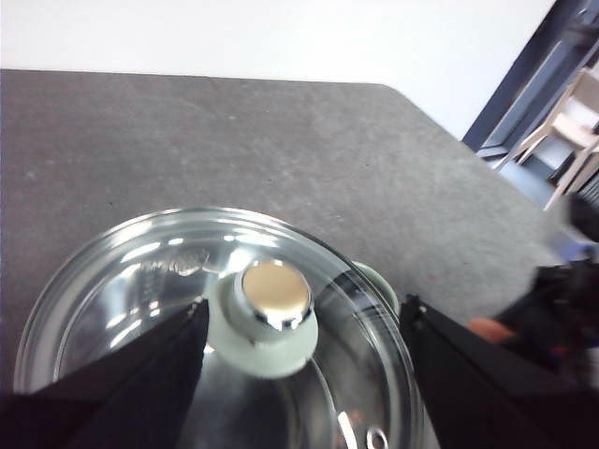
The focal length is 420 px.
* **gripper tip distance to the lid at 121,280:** 208 millimeters
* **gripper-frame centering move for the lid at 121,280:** 128 millimeters left, then 68 millimeters down
